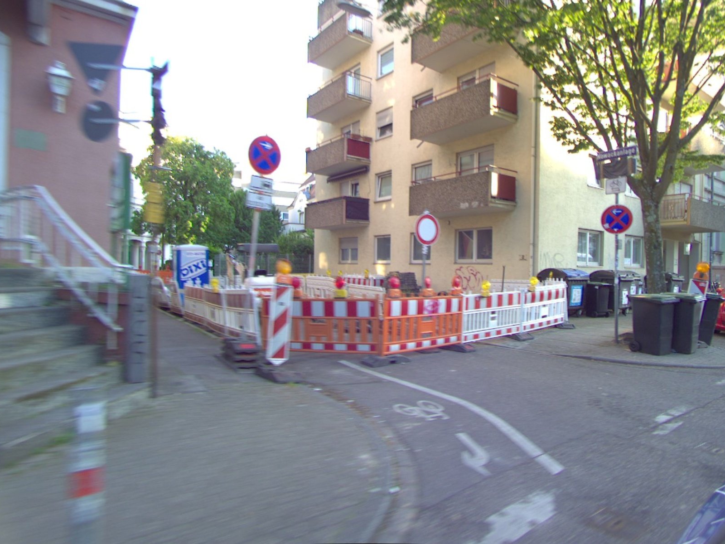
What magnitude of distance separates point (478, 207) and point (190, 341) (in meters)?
10.3

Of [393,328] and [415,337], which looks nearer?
[415,337]

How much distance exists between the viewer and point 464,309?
8.76 m

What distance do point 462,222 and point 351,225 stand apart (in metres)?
7.19

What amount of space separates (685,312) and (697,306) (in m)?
0.21

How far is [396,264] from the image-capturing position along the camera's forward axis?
1954 centimetres

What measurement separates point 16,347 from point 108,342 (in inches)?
31.3

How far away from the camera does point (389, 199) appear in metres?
20.0

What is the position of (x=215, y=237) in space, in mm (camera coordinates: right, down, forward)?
(-15856, -3562, 48864)

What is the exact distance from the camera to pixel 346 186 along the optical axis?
22.9 meters

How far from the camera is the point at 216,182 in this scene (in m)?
47.4

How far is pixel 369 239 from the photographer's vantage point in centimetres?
2116

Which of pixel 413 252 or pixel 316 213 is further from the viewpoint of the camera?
pixel 316 213

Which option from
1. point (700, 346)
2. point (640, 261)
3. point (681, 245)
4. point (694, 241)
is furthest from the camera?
point (694, 241)

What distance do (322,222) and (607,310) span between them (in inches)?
505

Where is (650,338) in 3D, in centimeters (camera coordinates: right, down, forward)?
(529, 117, 820)

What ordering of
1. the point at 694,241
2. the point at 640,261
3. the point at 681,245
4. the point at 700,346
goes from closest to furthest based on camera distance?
the point at 700,346 → the point at 640,261 → the point at 681,245 → the point at 694,241

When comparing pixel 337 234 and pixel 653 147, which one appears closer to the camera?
pixel 653 147

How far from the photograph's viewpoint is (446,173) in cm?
1722

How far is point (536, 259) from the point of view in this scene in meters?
14.1

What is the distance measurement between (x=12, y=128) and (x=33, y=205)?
3.15 ft

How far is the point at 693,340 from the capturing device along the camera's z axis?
8.17 m

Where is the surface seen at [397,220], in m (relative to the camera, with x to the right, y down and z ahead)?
(1.54, -2.18, 19.64)
